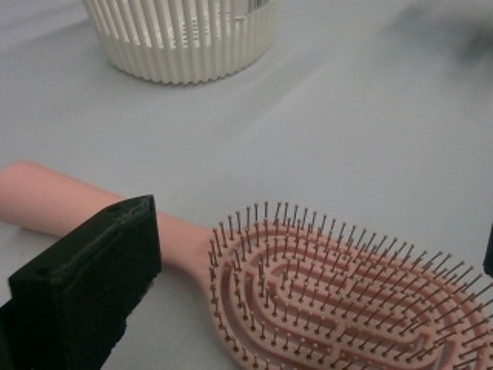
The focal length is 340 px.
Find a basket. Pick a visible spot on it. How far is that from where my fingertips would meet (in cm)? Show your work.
Where the fingertips would meet: at (321, 207), depth ≈ 11.4 cm
Basket: at (182, 39), depth ≈ 22.2 cm
Ahead = object depth - fingertip depth = 22.2 - 11.4 = 10.8 cm
Right of the fingertips ≈ -8.3 cm
Down from the fingertips ≈ -10.5 cm
Straight-line distance = √(ahead² + right² + down²) = √(10.8² + (-8.3)² + (-10.5)²) = 17.2 cm
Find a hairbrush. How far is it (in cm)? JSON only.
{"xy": [336, 293], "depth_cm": 14.8}
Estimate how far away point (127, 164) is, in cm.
20.0
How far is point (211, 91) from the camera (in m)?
0.251
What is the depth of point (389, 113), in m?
0.258
